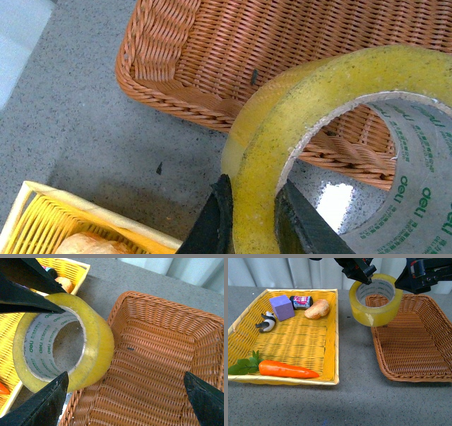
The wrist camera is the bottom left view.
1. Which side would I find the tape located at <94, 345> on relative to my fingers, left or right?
left
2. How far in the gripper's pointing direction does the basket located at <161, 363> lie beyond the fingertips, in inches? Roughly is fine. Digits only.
7
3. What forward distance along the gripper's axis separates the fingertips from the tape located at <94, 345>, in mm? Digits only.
38
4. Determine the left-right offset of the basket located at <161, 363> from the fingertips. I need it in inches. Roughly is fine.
right: 4
